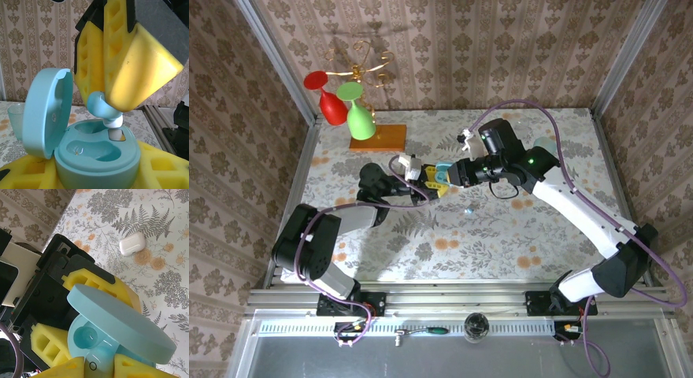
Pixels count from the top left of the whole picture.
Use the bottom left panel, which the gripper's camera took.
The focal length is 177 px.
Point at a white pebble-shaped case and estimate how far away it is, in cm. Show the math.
Position in the image: (132, 243)
Edge pixels: (119, 249), (145, 238)
Apparent span = √((145 - 119)² + (249 - 238)²) = 28 px
True span ≈ 6.0 cm
Depth = focal length · true span / apparent span = 177 · 6.0 / 28 = 37.9 cm
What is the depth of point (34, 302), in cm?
14.4
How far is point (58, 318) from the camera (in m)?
0.167
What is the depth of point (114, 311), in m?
0.078
